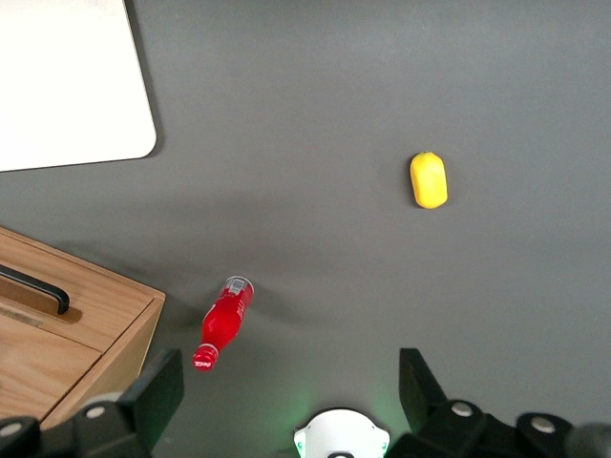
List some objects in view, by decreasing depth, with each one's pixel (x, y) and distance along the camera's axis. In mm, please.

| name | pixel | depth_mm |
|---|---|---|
| white rectangular board | [73, 90] | 525 |
| red soda bottle | [222, 322] | 514 |
| yellow object | [428, 175] | 501 |
| wooden drawer cabinet | [52, 363] | 437 |

